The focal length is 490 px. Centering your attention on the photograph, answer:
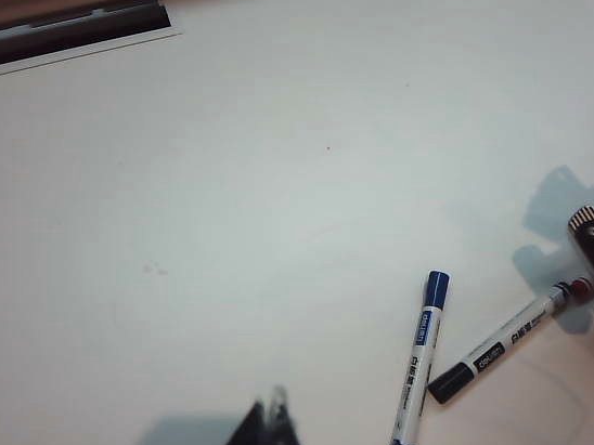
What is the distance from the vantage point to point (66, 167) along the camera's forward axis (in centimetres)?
46.4

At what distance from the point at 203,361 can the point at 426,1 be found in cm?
47.4

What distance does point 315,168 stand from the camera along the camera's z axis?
46.3cm

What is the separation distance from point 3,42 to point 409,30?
0.443 m

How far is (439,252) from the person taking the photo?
0.419 metres

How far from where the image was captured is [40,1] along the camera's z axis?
1.884ft

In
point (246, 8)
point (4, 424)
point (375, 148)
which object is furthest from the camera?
point (246, 8)

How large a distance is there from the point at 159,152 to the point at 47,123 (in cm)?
11.7

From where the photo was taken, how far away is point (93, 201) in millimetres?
446

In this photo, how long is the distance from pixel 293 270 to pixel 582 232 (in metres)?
0.215

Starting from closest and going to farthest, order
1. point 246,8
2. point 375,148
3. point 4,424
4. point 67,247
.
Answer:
point 4,424 < point 67,247 < point 375,148 < point 246,8

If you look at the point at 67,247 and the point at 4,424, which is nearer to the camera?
the point at 4,424

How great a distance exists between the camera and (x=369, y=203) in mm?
443

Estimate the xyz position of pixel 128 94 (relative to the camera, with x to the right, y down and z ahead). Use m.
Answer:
(-0.170, -0.129, 0.507)

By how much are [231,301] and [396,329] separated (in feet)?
0.438

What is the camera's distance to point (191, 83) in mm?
515

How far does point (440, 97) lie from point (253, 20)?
22.9 centimetres

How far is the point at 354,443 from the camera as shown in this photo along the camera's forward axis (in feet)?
1.136

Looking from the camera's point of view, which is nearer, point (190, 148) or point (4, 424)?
point (4, 424)

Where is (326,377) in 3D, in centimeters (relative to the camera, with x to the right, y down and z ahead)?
(2.2, 11.7, 36.8)

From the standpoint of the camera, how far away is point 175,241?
425 mm

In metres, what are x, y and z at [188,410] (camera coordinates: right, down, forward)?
(-0.078, 0.136, 0.358)
